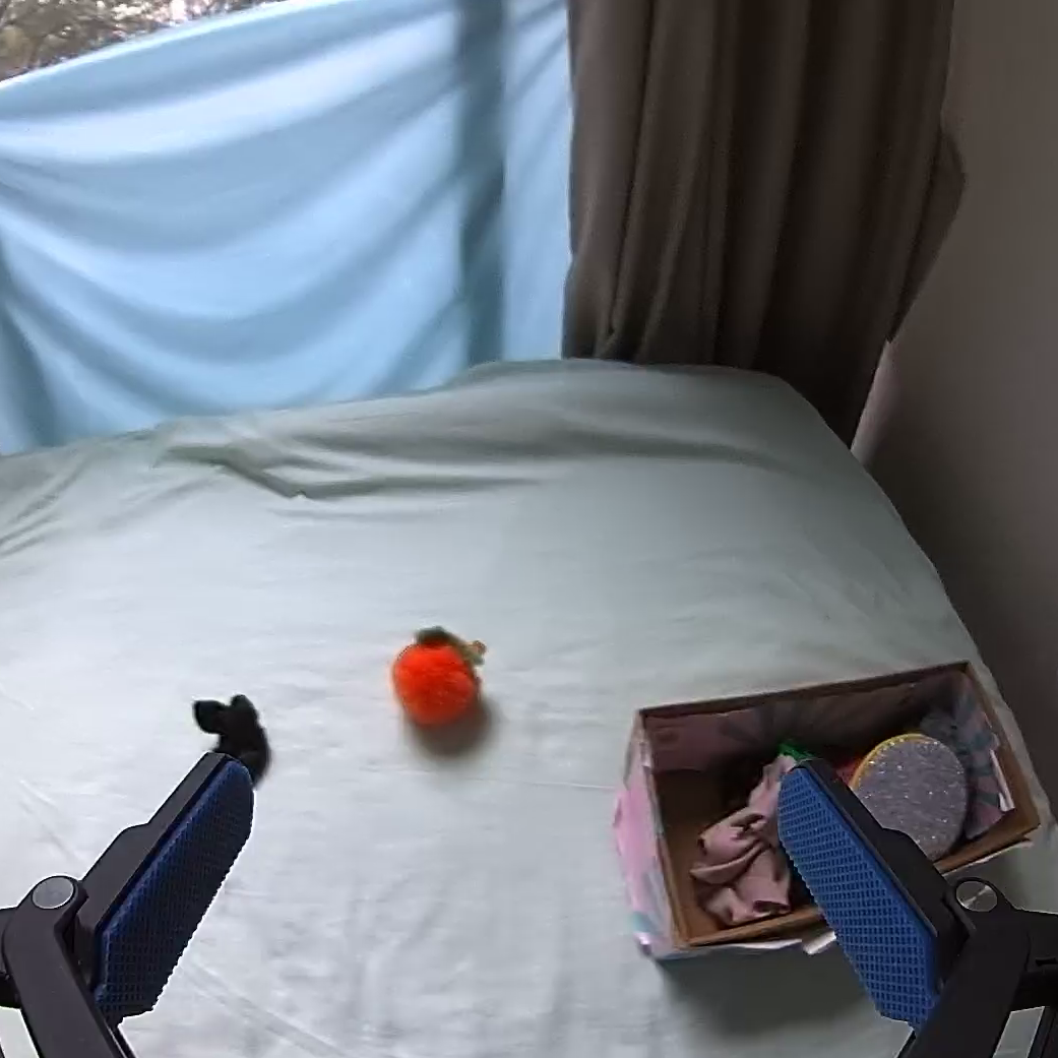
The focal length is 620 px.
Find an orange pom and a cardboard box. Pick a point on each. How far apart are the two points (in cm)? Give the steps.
Orange pom: at (435, 674), depth ~ 48.3 cm
Cardboard box: at (678, 743), depth ~ 42.6 cm
Difference across the image ~ 18.4 cm
Depth difference = 48.3 - 42.6 = 5.7 cm
Total distance = sqrt(difference across the image**2 + depth difference**2) = sqrt(18.4**2 + 5.7**2) = 19.3 cm
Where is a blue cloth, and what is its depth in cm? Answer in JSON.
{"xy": [316, 197], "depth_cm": 69.7}
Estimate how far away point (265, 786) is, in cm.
47.1
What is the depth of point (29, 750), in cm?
46.6
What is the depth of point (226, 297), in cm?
77.3
